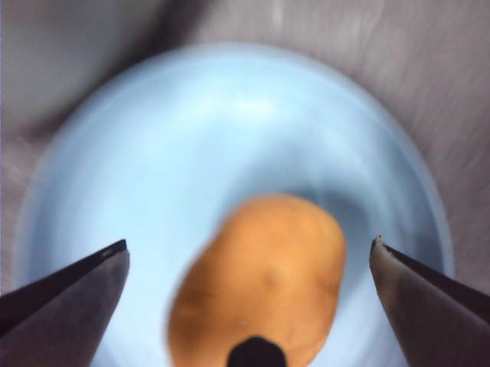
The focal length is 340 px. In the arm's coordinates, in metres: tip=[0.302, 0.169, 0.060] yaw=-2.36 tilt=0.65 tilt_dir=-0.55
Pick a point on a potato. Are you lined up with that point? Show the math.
Potato: at (261, 279)
Going straight down, the gripper lands at: (250, 249)
Offset right in the picture ≈ 0.006 m
Offset up in the picture ≈ -0.011 m
Picture right, in the arm's axes = (cos(yaw), sin(yaw)) = (cos(-2.36), sin(-2.36)) = (-0.710, -0.704)
Picture up, in the arm's axes = (-sin(yaw), cos(yaw)) = (0.704, -0.710)
Move = offset right * picture right + offset up * picture up = 0.006 * (-0.710, -0.704) + (-0.011) * (0.704, -0.710) = (-0.012, 0.004) m
New position = tip + move = (0.302, 0.169) + (-0.012, 0.004) = (0.290, 0.173) m
Distance to move = sqrt((-0.012)^2 + 0.004^2) = 0.013 m
Lined up (within 0.02 m)? 0.013 < 0.02, so yes
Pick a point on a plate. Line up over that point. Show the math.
Plate: at (153, 167)
Going straight down, the gripper lands at: (250, 249)
Offset right in the picture ≈ -0.060 m
Offset up in the picture ≈ 0.046 m
Picture right, in the arm's axes = (cos(yaw), sin(yaw)) = (cos(-2.36), sin(-2.36)) = (-0.710, -0.704)
Picture up, in the arm's axes = (-sin(yaw), cos(yaw)) = (0.704, -0.710)
Move = offset right * picture right + offset up * picture up = -0.060 * (-0.710, -0.704) + 0.046 * (0.704, -0.710) = (0.075, 0.010) m
New position = tip + move = (0.302, 0.169) + (0.075, 0.010) = (0.377, 0.179) m
Distance to move = sqrt(0.075^2 + 0.010^2) = 0.076 m
Lined up before the move (within 0.02 m)? 0.076 >= 0.02, so no
